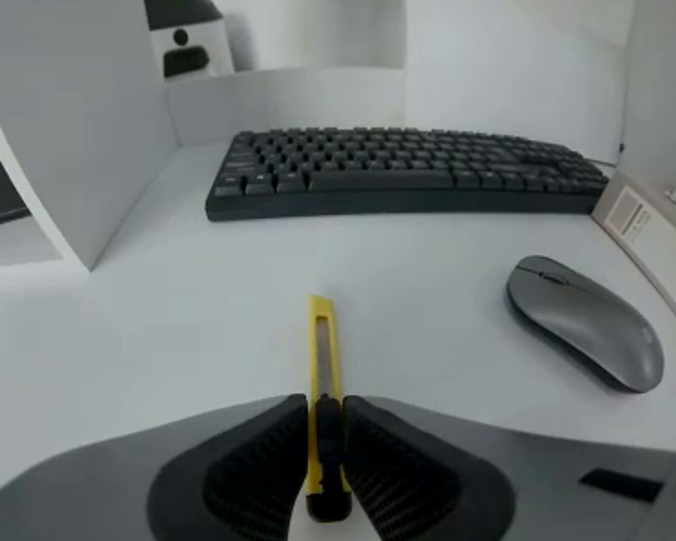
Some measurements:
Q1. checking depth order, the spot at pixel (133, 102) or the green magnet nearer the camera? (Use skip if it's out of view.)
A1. skip

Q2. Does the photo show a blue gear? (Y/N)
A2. N

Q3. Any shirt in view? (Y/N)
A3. N

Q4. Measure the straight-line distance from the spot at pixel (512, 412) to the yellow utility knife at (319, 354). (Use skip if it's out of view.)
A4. 96 mm

